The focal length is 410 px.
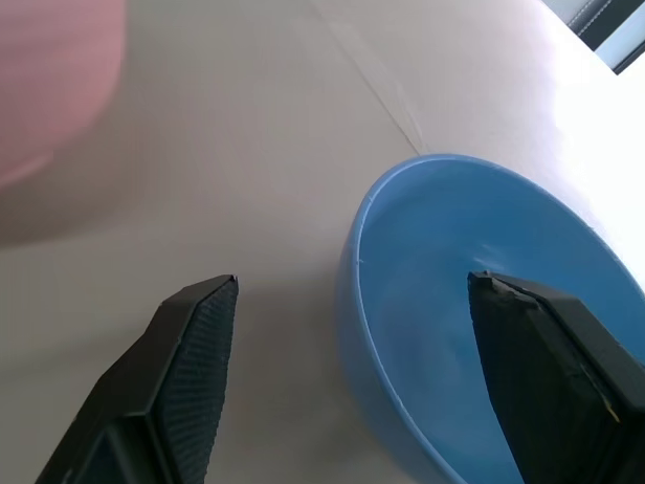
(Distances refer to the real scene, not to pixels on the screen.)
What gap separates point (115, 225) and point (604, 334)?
0.145 metres

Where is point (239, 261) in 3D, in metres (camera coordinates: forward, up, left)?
(0.157, -0.007, 0.032)

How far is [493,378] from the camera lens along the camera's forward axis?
0.087 metres

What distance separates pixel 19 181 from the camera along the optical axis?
13.8cm

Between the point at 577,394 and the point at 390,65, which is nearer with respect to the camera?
the point at 577,394

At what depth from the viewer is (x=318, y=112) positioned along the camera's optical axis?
22.7cm

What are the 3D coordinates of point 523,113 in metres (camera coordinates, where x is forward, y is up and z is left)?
(0.320, 0.099, -0.155)

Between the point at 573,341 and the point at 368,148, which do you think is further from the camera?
the point at 368,148

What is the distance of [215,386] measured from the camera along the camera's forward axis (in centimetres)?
8.2

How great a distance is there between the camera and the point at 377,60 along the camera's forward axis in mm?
278

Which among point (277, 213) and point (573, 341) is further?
point (277, 213)

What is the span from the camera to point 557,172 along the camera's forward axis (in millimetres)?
295

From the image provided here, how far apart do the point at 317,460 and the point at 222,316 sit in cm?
6.2

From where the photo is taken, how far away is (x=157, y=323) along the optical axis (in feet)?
0.237

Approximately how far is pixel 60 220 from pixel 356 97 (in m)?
0.175

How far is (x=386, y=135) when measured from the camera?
24.3 centimetres

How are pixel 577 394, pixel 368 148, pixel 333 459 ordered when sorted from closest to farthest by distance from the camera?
pixel 577 394 < pixel 333 459 < pixel 368 148

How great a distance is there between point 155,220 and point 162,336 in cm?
9.6

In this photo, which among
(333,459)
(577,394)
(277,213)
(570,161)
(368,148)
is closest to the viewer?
(577,394)

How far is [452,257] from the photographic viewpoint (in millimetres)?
183

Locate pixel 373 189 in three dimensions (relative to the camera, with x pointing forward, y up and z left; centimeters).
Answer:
(13.5, 1.7, -1.7)

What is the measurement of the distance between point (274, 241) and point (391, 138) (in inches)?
4.47

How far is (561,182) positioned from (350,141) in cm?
16.7
